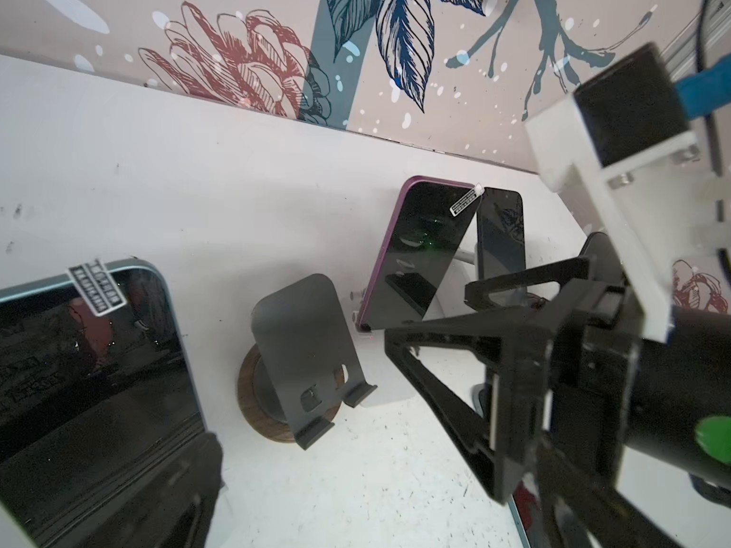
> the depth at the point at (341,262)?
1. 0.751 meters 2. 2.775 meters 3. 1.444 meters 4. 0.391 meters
4.
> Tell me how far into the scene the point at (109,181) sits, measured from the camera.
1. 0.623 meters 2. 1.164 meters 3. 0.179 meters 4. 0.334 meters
4.
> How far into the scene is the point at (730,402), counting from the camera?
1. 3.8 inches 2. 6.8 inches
1.
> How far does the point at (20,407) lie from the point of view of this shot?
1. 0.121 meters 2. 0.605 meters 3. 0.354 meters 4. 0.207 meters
1.
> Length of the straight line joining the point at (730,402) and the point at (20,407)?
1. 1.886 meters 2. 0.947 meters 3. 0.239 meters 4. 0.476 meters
3.
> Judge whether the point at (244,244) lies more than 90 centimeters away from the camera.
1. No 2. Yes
1.
